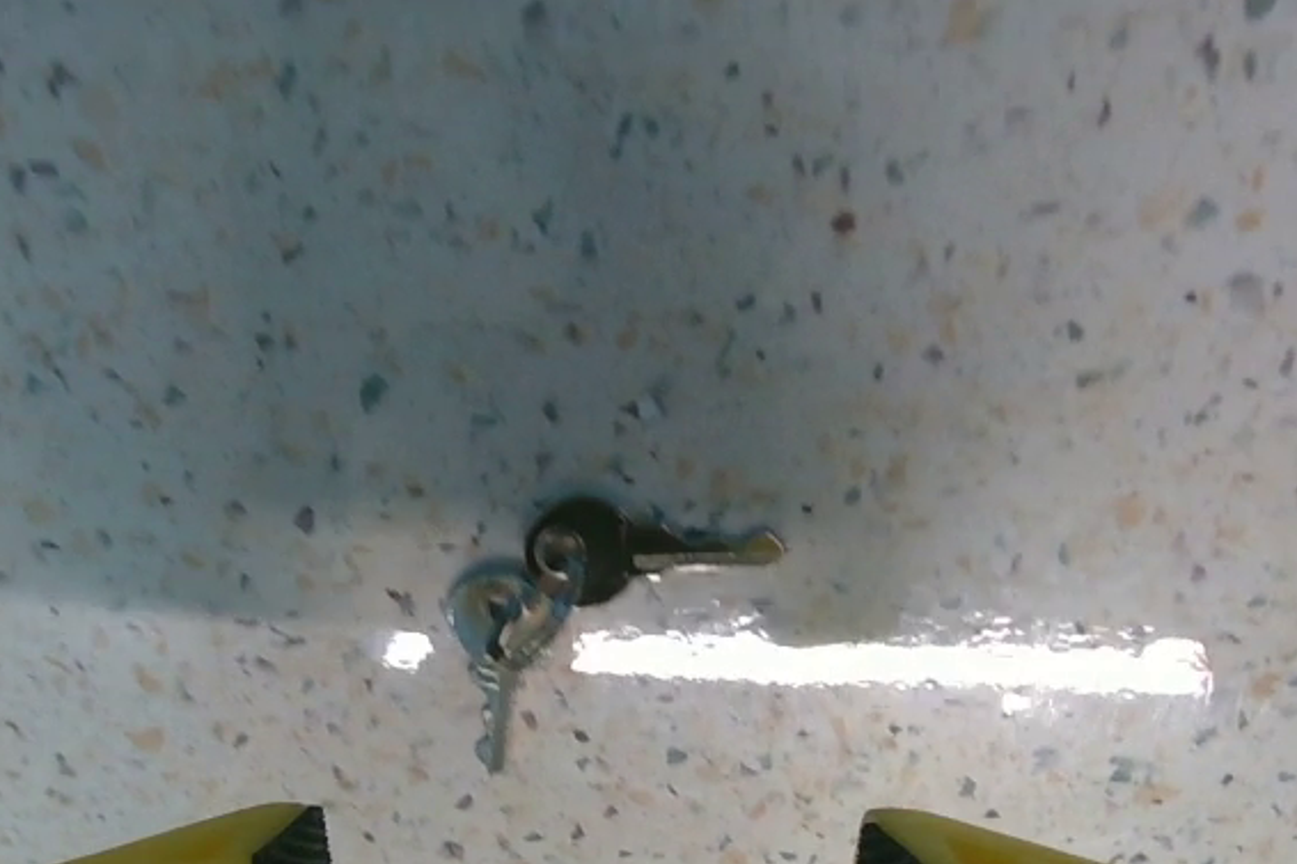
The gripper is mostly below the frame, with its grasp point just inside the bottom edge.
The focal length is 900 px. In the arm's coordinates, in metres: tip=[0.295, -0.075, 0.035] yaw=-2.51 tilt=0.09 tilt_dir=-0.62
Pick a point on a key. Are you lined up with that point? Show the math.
Key: pixel (590, 530)
Going straight down, the gripper lands at: (591, 708)
Offset right in the picture ≈ 0.000 m
Offset up in the picture ≈ 0.025 m
Picture right, in the arm's axes = (cos(yaw), sin(yaw)) = (cos(-2.51), sin(-2.51)) = (-0.807, -0.590)
Picture up, in the arm's axes = (-sin(yaw), cos(yaw)) = (0.590, -0.807)
Move = offset right · picture right + offset up · picture up = 0.000 · (-0.807, -0.590) + 0.025 · (0.590, -0.807) = (0.015, -0.020) m
Goal = tip + move = (0.295, -0.075) + (0.015, -0.020) = (0.310, -0.095) m
Length of the move = √(0.015² + (-0.020)²) = 0.025 m
Lined up (within 0.02 m)? 0.025 ≥ 0.02, so no
